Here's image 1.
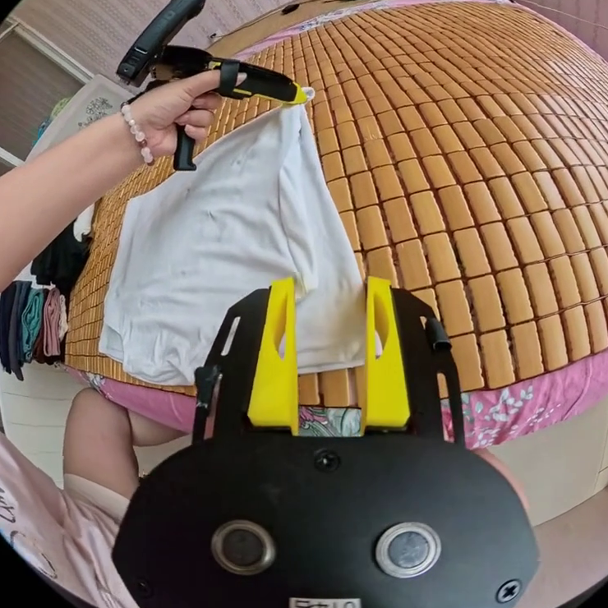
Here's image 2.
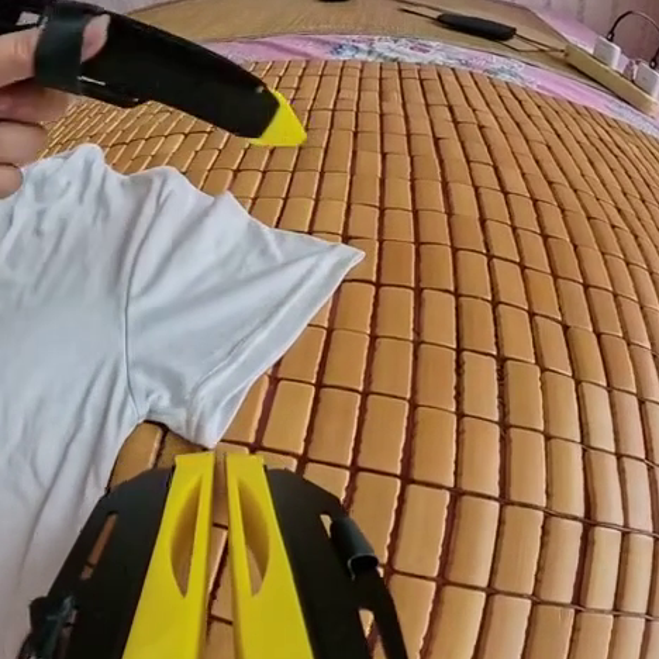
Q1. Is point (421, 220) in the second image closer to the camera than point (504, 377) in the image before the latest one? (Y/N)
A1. N

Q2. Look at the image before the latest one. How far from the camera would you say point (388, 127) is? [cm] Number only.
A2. 18.9

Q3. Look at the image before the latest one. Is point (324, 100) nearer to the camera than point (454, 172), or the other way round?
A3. point (454, 172)

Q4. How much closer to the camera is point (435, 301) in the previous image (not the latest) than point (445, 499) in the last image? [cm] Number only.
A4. 2.3

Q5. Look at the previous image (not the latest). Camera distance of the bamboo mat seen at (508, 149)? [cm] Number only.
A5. 12.7

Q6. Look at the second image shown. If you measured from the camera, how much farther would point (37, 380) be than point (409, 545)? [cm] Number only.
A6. 5.4

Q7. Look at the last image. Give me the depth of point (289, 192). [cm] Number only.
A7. 31.7

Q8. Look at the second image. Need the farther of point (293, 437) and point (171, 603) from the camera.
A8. point (293, 437)

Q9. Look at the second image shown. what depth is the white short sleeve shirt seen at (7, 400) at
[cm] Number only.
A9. 20.4

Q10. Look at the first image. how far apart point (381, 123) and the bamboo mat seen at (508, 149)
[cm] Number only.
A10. 13.8

